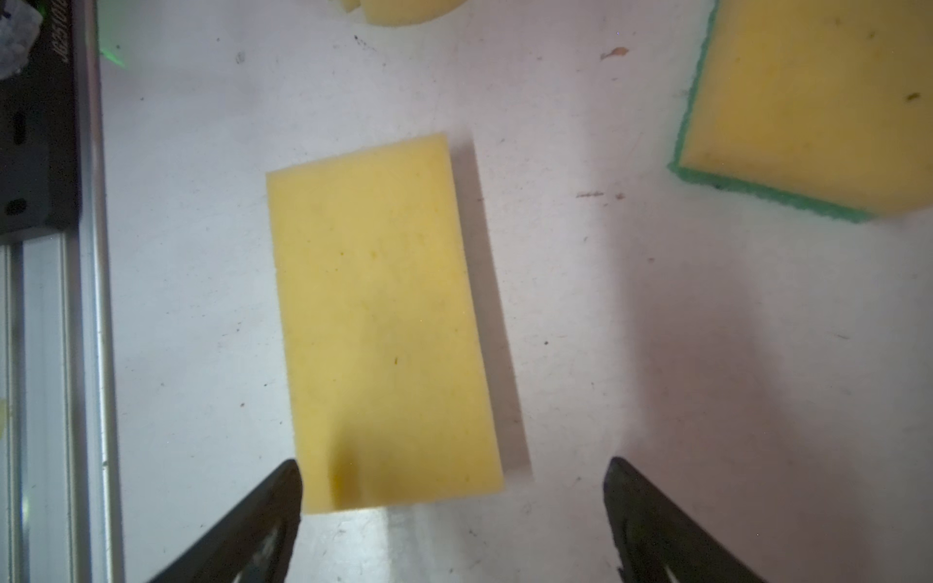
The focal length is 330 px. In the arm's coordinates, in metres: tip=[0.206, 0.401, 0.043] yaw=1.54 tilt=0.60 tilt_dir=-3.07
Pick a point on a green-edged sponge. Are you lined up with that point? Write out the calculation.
Green-edged sponge: pixel (807, 107)
Going straight down, the gripper lands at: (455, 462)
Offset right in the image ≈ 0.115 m
Offset up in the image ≈ 0.109 m
Image right, in the arm's axes = (cos(yaw), sin(yaw)) = (cos(1.54), sin(1.54)) = (0.031, 1.000)
Image up, in the arm's axes = (-sin(yaw), cos(yaw)) = (-1.000, 0.031)
Move = offset right * image right + offset up * image up = 0.115 * (0.031, 1.000) + 0.109 * (-1.000, 0.031) = (-0.105, 0.118) m
Target = tip + move = (0.206, 0.401) + (-0.105, 0.118) = (0.101, 0.519) m
Distance to move = sqrt((-0.105)^2 + 0.118^2) = 0.158 m
Lined up (within 0.02 m)? 0.158 >= 0.02, so no
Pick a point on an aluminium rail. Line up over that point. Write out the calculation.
Aluminium rail: pixel (75, 353)
Going straight down, the gripper lands at: (455, 462)
Offset right in the image ≈ -0.174 m
Offset up in the image ≈ 0.030 m
Image right, in the arm's axes = (cos(yaw), sin(yaw)) = (cos(1.54), sin(1.54)) = (0.031, 1.000)
Image up, in the arm's axes = (-sin(yaw), cos(yaw)) = (-1.000, 0.031)
Move = offset right * image right + offset up * image up = -0.174 * (0.031, 1.000) + 0.030 * (-1.000, 0.031) = (-0.035, -0.173) m
Target = tip + move = (0.206, 0.401) + (-0.035, -0.173) = (0.171, 0.228) m
Distance to move = sqrt((-0.035)^2 + (-0.173)^2) = 0.177 m
Lined up already (within 0.02 m)? 0.177 >= 0.02, so no
